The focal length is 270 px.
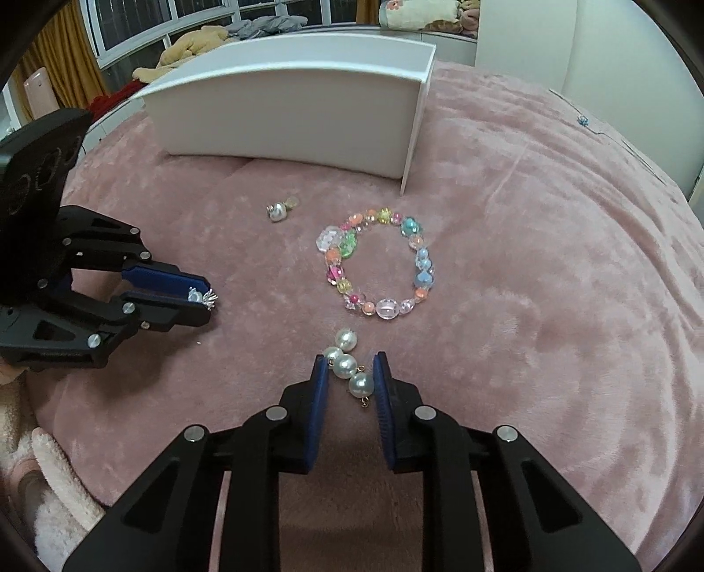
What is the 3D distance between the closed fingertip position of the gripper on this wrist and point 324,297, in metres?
0.044

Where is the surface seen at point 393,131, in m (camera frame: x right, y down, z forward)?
(0.030, -0.115, 0.168)

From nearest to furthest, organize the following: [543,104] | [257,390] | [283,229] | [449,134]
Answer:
[257,390] < [283,229] < [449,134] < [543,104]

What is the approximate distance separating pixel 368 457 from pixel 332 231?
0.444 feet

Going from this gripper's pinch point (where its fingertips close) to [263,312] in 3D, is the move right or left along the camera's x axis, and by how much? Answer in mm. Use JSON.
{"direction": "left", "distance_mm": 52}

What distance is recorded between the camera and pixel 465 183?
0.639 feet

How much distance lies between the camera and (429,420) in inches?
2.93

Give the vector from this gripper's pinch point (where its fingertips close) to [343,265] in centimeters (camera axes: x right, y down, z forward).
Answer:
(-0.6, -5.3, 3.1)

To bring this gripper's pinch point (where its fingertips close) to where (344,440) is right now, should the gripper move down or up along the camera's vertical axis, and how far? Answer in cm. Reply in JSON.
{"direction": "down", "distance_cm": 3.2}

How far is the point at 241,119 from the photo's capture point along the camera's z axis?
0.183 m

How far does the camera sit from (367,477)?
104mm

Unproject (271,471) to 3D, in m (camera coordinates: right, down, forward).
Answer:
(-0.021, 0.047, 0.058)

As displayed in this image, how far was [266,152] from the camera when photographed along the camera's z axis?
216 millimetres

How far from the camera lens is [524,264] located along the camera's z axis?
0.149 m

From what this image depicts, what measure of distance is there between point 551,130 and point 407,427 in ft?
1.333

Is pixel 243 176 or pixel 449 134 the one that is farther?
pixel 449 134

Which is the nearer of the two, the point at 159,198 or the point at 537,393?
the point at 537,393

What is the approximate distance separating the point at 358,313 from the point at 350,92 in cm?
14.4

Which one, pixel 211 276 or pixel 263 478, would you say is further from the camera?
pixel 211 276

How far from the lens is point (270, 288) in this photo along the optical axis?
0.157 meters

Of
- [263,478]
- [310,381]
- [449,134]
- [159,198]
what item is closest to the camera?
[263,478]

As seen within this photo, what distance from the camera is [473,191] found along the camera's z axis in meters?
0.190

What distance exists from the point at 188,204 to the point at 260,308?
139 mm

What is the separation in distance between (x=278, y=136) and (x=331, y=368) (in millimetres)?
190

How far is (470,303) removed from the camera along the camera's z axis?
0.142 metres

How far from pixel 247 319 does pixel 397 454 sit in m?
0.114

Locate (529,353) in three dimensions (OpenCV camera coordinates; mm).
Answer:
(96, 33, 121)
